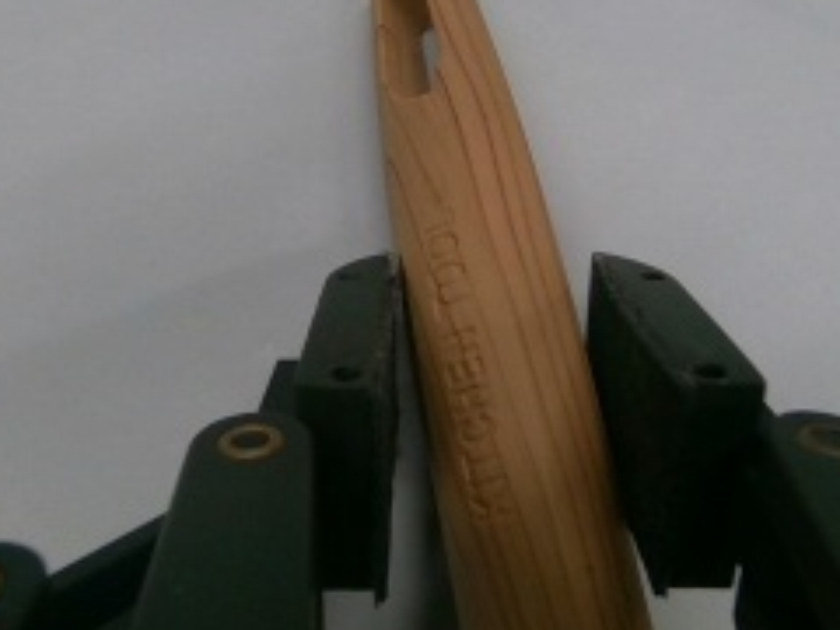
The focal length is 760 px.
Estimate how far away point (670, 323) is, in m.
0.079
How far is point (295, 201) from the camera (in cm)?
11.8
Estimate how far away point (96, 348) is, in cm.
11.0
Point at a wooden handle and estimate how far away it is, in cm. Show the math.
Pixel: (554, 617)
Endpoints: (417, 348), (571, 311)
Apparent size = √((571 - 417)² + (348 - 311)²) = 158 px
Physical size ≈ 1.8 cm
Distance = focal length × physical size / apparent size = 760 × 1.8 / 158 = 8.7 cm
